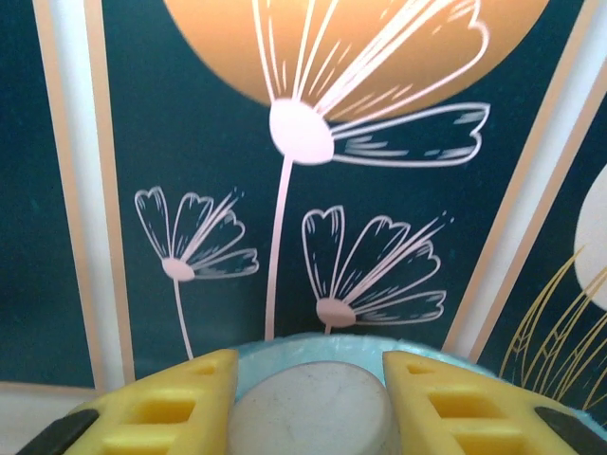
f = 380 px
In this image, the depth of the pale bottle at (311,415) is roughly 8 centimetres.
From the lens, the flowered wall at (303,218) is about 31 centimetres away.
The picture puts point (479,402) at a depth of 7 centimetres.
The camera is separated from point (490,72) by 26 centimetres.
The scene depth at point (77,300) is 34 centimetres.
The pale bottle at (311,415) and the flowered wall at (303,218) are 23 centimetres apart.
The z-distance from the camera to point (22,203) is 30 centimetres.
